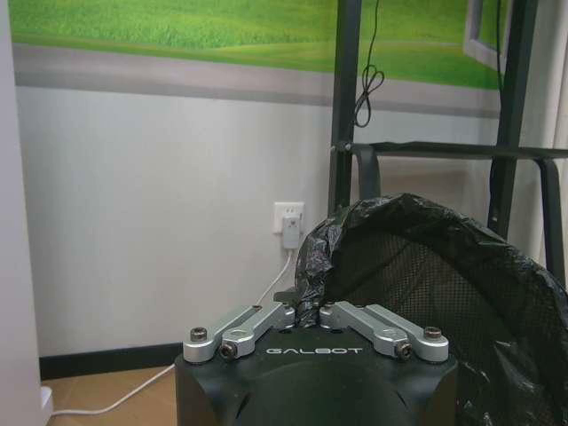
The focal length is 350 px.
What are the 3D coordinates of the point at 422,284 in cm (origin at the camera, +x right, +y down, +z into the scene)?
(10.8, 5.3, 27.6)

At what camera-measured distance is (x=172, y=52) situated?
815 mm

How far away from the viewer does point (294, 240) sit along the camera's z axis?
3.057 ft

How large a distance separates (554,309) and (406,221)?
4.69 inches

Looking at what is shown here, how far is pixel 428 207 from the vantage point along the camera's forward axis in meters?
0.250

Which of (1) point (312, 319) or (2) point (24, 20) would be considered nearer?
(1) point (312, 319)

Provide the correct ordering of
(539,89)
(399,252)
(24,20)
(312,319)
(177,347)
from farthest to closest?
(539,89), (177,347), (24,20), (399,252), (312,319)

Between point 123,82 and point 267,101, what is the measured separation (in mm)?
340

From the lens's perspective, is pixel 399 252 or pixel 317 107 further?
pixel 317 107

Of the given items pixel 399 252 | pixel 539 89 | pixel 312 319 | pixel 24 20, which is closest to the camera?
pixel 312 319

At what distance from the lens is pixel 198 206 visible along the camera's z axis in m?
0.888

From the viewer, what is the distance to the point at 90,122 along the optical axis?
2.595 feet

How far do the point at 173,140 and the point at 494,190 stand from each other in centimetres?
90.0

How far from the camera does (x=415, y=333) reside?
14.5 cm

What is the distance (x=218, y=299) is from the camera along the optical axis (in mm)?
941

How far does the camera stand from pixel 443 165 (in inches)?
41.70

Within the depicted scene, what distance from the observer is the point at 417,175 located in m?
1.039

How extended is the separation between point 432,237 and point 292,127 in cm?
70.4

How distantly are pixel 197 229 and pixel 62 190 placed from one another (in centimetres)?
31.9

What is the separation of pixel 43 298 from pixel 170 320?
0.984 ft

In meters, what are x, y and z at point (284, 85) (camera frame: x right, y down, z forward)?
(-0.005, -0.340, 0.897)

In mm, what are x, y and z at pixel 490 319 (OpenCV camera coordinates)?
(159, 79, 270)

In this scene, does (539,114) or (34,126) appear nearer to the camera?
(34,126)
